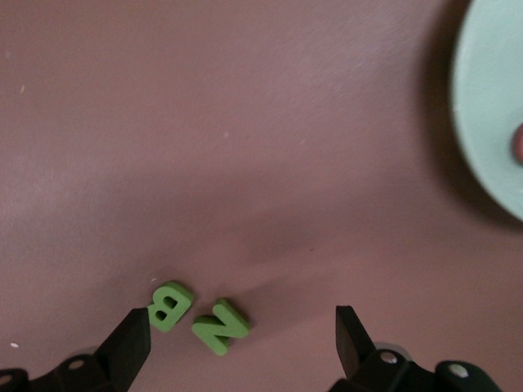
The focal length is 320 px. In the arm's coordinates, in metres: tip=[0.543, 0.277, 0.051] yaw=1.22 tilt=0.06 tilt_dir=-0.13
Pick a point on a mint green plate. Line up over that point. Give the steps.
Mint green plate: pixel (487, 73)
Spot straight below the gripper: (245, 268)
Offset right in the image ≈ 0.152 m
Offset up in the image ≈ 0.128 m
Image right, in the arm's axes = (cos(yaw), sin(yaw)) = (cos(1.22), sin(1.22)) = (0.344, 0.939)
Image up, in the arm's axes = (-sin(yaw), cos(yaw)) = (-0.939, 0.344)
Move = offset right * image right + offset up * image up = 0.152 * (0.344, 0.939) + 0.128 * (-0.939, 0.344) = (-0.068, 0.187) m
Goal = tip + move = (0.543, 0.277) + (-0.068, 0.187) = (0.475, 0.464) m
Length of the move = sqrt((-0.068)^2 + 0.187^2) = 0.199 m
Lined up already (within 0.02 m)? 0.199 >= 0.02, so no
